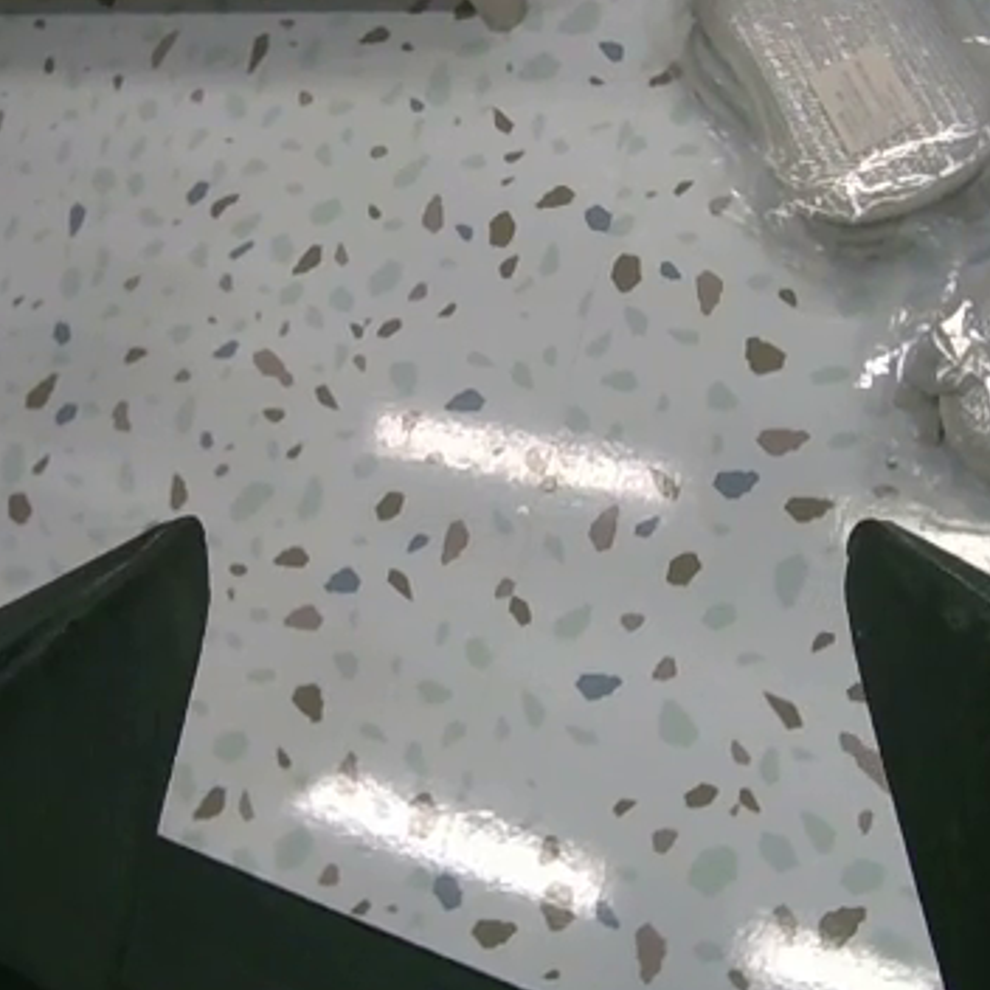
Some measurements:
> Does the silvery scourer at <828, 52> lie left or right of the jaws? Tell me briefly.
Looks like right.
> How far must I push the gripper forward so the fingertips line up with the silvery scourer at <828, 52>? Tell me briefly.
0.311 m from the fingertips.
